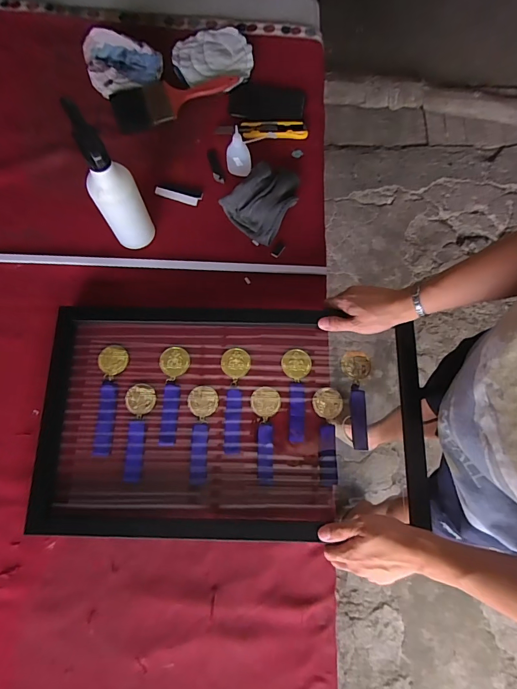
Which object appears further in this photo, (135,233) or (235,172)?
(235,172)

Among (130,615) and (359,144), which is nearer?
(130,615)

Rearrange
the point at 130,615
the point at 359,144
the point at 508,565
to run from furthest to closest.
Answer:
the point at 359,144 → the point at 130,615 → the point at 508,565

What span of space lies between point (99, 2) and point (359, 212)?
3.516 ft

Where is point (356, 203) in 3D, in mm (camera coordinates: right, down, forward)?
(411, -591, 1537)

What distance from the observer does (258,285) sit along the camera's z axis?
654mm

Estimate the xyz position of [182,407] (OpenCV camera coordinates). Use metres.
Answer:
(-0.149, 0.122, 0.714)

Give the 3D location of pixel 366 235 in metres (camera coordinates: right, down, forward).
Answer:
(0.441, -0.446, 1.495)

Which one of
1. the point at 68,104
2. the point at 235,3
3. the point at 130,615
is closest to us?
the point at 68,104

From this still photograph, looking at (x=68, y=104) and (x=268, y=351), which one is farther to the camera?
(x=268, y=351)

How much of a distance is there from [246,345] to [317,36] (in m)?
0.69

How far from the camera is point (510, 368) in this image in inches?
14.02

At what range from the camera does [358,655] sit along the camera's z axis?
1.12 metres

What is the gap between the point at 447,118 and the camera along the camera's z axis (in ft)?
5.50

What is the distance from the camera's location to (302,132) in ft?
2.36

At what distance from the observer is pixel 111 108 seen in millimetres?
738

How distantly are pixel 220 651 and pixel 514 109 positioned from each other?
224.9 centimetres

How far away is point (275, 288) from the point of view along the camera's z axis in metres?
0.65

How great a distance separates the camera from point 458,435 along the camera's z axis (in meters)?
0.46

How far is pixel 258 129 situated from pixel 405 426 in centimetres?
64.5

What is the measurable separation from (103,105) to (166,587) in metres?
0.88

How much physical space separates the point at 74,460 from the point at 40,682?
306 millimetres

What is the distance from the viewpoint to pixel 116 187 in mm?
530
